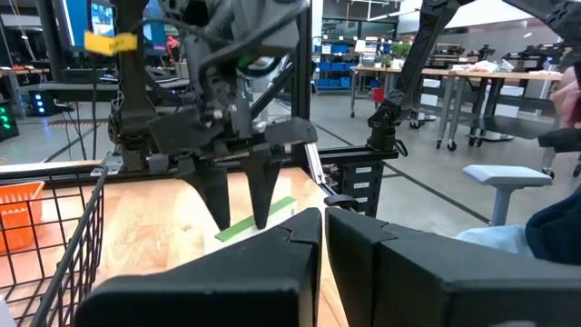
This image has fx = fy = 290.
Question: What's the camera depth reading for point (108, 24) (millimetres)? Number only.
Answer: 1152

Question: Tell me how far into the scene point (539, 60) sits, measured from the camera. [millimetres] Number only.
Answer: 3381

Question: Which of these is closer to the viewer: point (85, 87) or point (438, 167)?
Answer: point (85, 87)

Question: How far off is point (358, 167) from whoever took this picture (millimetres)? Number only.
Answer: 761

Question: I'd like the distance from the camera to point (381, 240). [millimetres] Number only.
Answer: 61

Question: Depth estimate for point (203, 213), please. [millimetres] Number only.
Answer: 491

